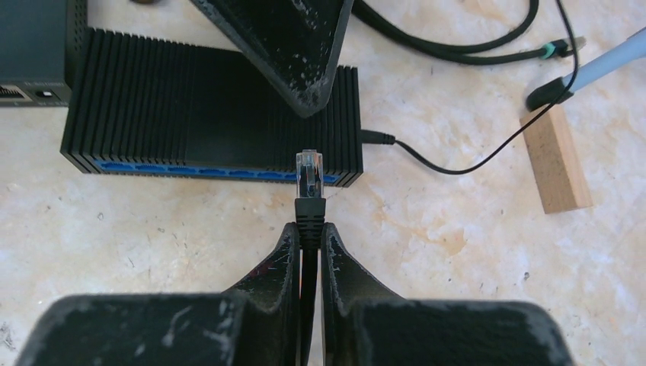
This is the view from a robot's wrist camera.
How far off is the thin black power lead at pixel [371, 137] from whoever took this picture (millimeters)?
194 mm
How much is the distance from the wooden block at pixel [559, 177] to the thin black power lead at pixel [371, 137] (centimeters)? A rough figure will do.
14 cm
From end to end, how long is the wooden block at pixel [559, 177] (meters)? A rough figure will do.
0.07 m
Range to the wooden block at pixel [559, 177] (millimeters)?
224 mm
